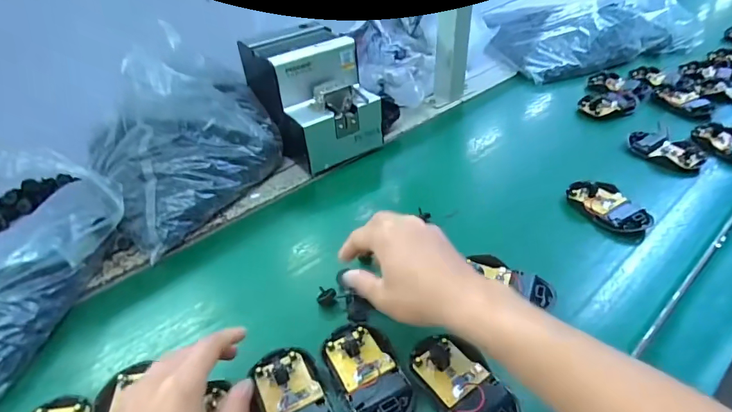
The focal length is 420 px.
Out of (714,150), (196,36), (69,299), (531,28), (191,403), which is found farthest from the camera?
(196,36)

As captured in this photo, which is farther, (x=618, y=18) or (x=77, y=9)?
(x=77, y=9)

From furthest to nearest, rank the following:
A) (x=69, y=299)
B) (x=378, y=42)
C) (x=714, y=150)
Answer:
1. (x=378, y=42)
2. (x=714, y=150)
3. (x=69, y=299)

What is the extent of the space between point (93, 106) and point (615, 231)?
1085 mm

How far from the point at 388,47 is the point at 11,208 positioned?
2.039 ft

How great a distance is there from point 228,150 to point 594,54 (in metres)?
0.687

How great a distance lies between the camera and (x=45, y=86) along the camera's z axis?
903mm

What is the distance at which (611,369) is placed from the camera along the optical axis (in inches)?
9.57

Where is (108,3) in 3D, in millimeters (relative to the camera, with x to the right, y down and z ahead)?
(-571, -449, 925)

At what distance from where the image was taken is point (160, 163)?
503 millimetres

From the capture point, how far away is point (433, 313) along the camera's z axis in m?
0.292

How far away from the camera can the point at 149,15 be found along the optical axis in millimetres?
990

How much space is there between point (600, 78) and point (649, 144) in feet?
0.710

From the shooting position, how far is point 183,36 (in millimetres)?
1057

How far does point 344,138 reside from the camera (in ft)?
1.887

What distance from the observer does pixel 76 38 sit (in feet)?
2.946

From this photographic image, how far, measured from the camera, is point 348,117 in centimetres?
56.6

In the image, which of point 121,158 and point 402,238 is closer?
point 402,238

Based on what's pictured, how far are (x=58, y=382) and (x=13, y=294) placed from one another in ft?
0.301

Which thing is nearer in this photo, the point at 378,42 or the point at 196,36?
the point at 378,42

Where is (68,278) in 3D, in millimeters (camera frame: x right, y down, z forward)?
(-305, 75, 428)

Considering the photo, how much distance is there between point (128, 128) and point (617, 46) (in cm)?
83.4

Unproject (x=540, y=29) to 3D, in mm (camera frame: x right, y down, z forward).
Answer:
(355, -360, 850)
